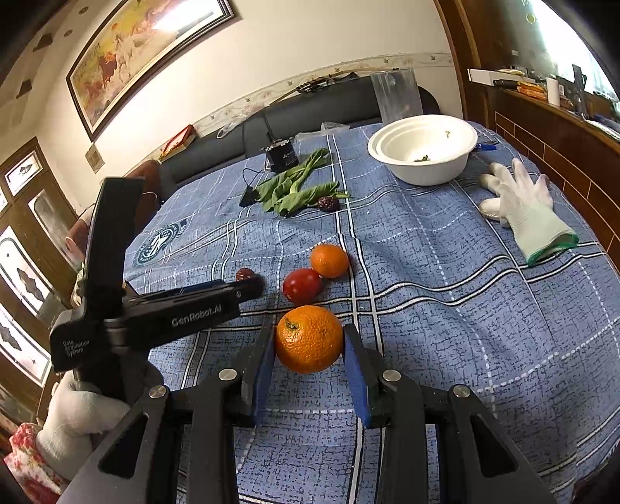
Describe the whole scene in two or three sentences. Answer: A black gripper with two jaws is at an orange above a table covered with a blue, white-lined cloth. On the table are a smaller orange fruit, a red tomato, small dark red items, leafy greens, a white bowl and a pale work glove. Behind the table are a black sofa, a framed picture on the wall and a wooden door with glass panels.
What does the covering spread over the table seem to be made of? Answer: Woven fabric
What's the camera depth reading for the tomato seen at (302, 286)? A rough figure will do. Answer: 187 millimeters
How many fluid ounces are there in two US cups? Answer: Two US cups contain 16 US fluid ounces.
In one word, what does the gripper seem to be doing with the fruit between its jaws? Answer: Grasping
